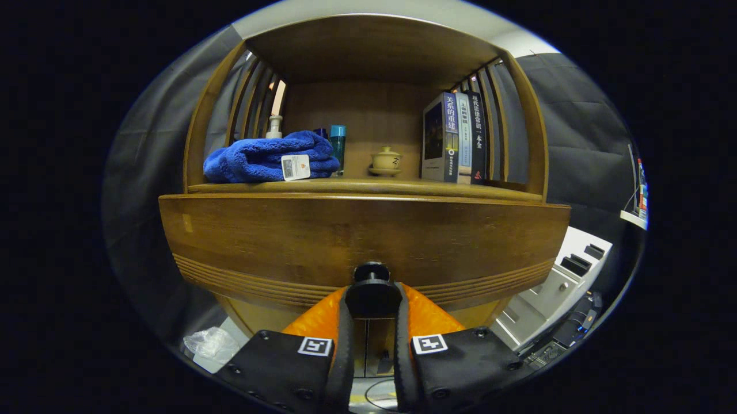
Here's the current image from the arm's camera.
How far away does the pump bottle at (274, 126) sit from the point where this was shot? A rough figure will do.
39 cm
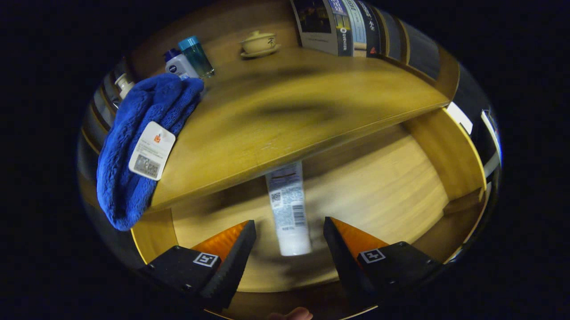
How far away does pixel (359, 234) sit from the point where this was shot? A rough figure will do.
9 cm
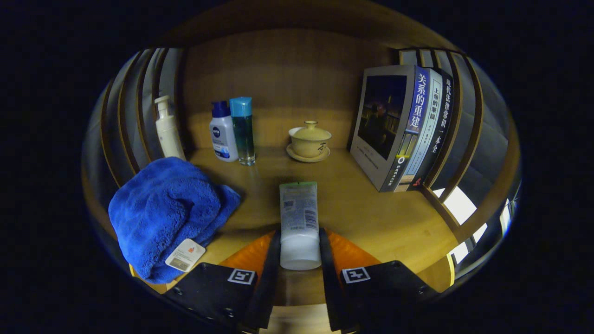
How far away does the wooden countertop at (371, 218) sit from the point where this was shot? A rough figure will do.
19 cm
